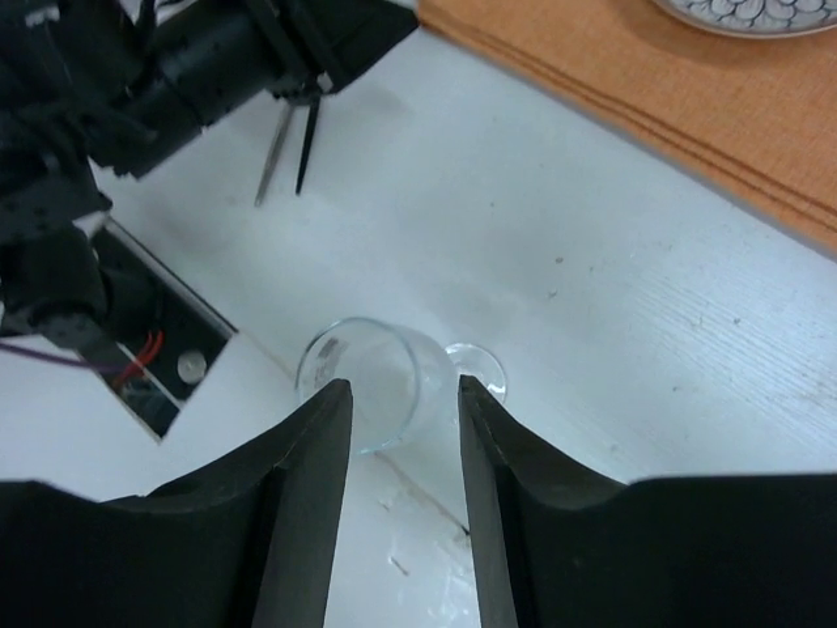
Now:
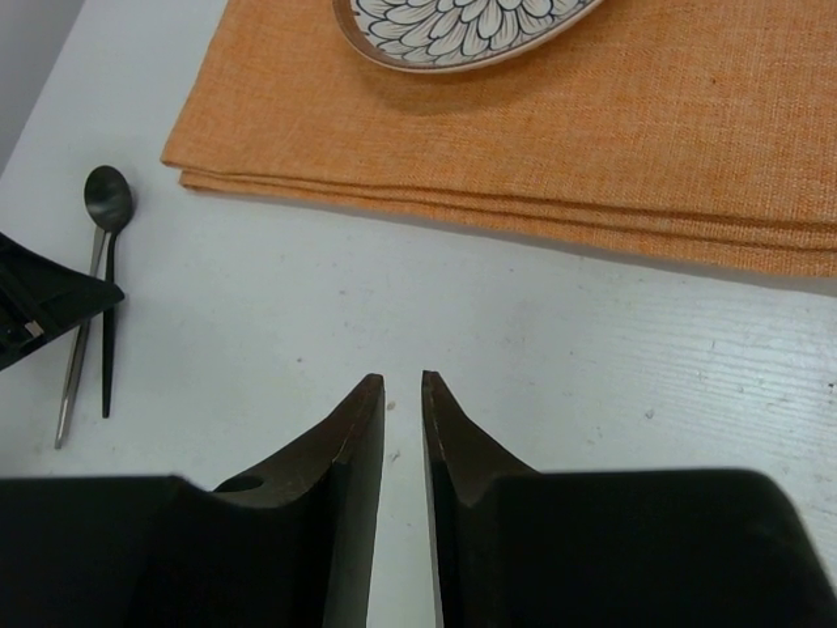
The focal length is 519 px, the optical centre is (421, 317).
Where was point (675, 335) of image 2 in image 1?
[773, 278]
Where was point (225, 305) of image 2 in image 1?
[433, 139]
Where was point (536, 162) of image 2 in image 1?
[735, 127]
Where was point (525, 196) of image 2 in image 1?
[716, 149]
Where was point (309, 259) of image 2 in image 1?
[518, 128]
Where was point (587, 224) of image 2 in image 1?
[751, 186]
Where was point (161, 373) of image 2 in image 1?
[363, 175]
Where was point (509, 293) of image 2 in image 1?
[672, 212]
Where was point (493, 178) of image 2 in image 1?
[699, 127]
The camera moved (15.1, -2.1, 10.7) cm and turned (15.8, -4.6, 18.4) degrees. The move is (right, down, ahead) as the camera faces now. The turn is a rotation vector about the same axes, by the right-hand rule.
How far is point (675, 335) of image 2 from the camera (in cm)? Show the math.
In image 1: (773, 278)
Lens distortion: small
Corrected for the turn = (773, 278) rotated by (-15.8, 4.6, -18.4) degrees = (822, 299)
Shift in x = 822 − 675 = 147 px
Pixels from centre = 822 − 421 = 401 px
Depth = (focal length × move right − pixels from centre × move ahead) / shift = (519 × 15.1 − 401 × 10.7) / 147 = (7836.9 − 4290.7) / 147 = 3546.2 / 147 = 24.1 cm
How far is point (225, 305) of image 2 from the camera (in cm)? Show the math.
In image 1: (433, 139)
Lens distortion: small
Corrected for the turn = (433, 139) rotated by (-15.8, 4.6, -18.4) degrees = (441, 285)
Shift in x = 441 − 225 = 216 px
Pixels from centre = 441 − 421 = 20 px
Depth = (focal length × move right − pixels from centre × move ahead) / shift = (519 × 15.1 − 20 × 10.7) / 216 = (7836.9 − 214) / 216 = 7622.9 / 216 = 35.3 cm
